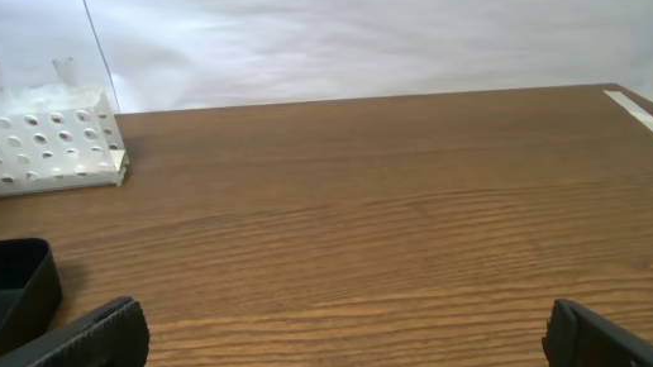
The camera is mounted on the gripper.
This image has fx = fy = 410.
dist the spot at 75,111 to the spot at 17,225, in inches? Roughly is fine.

Around 5 inches

From where this photo was taken, how far away is the spot at 215,67, in inches? Roughly is fine.

Around 23 inches

Where along the depth axis is the spot at 17,225, counting from the camera, in inches? Roughly is fine.

Around 15 inches

Tell me if the spot at 82,156 is beyond 9 inches from the camera. Answer yes or no.

Yes

Would you say the spot at 152,166 is behind the spot at 75,111, depth-wise, from the camera's view? Answer yes or no.

Yes

closer to camera: the spot at 570,142 or the spot at 273,237?

The spot at 273,237

I'd like to know the distance between the spot at 273,237 and the spot at 570,142. I need it in inches. Roughly is fine.

Around 15 inches

